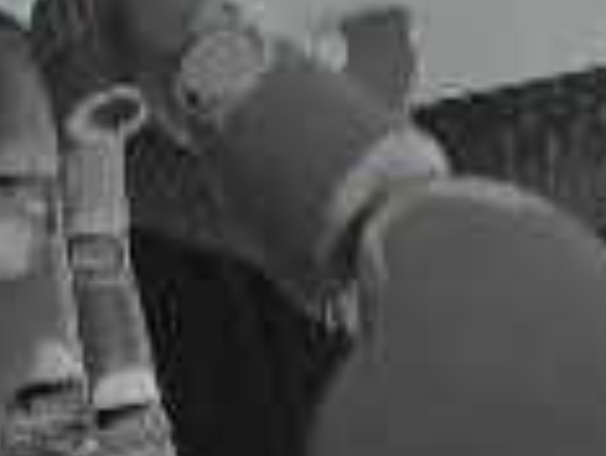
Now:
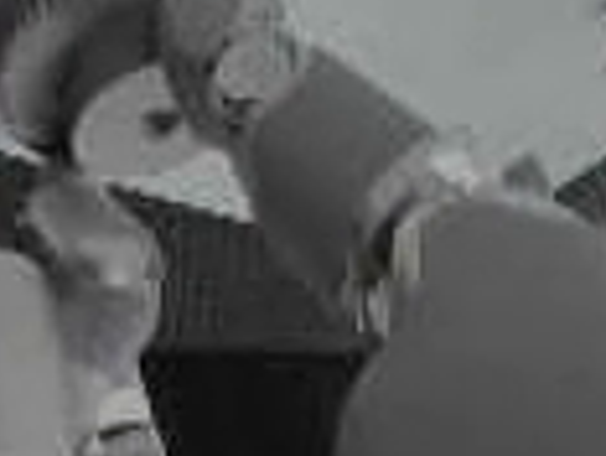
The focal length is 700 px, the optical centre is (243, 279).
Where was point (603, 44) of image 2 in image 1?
out of view
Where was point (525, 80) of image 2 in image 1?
out of view
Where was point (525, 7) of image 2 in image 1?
out of view
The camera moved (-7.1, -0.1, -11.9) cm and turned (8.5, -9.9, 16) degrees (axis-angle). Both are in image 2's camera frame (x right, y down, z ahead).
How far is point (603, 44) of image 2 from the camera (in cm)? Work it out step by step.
Same point in image 1: out of view, so can't triangulate
Depth ≈ 23.0 cm
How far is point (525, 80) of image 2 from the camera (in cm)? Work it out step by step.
Same point in image 1: out of view, so can't triangulate
Depth ≈ 23.5 cm
